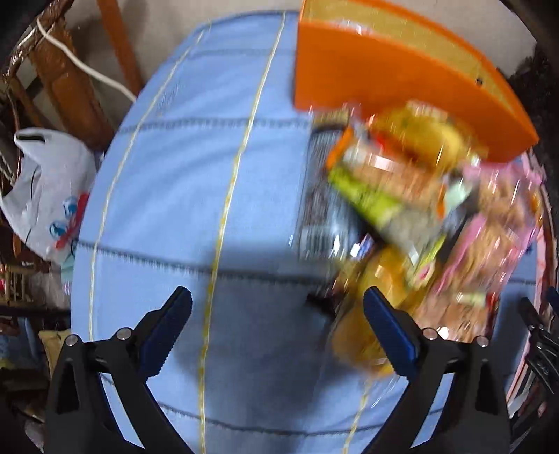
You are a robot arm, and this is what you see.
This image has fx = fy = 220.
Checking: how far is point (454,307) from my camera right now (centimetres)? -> 12.1 cm
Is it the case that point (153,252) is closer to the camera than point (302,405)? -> no
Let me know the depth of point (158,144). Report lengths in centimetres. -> 21.8 cm
